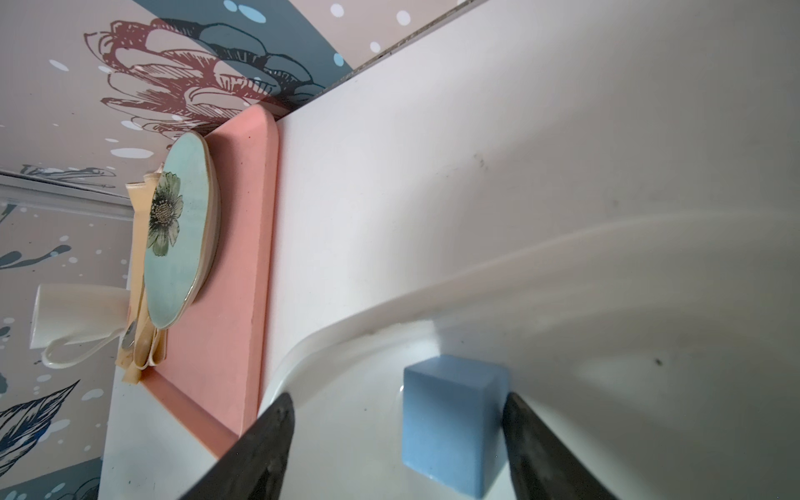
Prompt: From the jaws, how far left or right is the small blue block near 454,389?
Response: right by 1.7 centimeters

